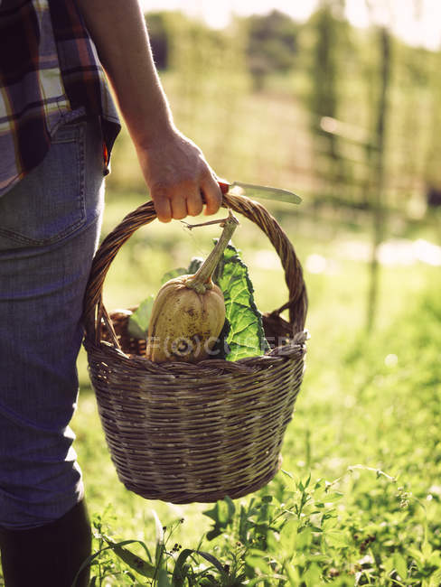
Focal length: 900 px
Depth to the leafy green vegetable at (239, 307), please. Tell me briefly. About 116.2 cm.
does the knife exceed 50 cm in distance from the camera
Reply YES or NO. YES
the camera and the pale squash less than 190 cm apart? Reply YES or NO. YES
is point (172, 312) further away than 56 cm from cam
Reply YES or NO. YES
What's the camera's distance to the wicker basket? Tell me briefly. The camera is 100.2 cm from the wicker basket.
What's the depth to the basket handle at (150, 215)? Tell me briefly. Close to 106.6 cm.
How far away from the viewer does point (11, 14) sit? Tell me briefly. About 92.7 cm from the camera.
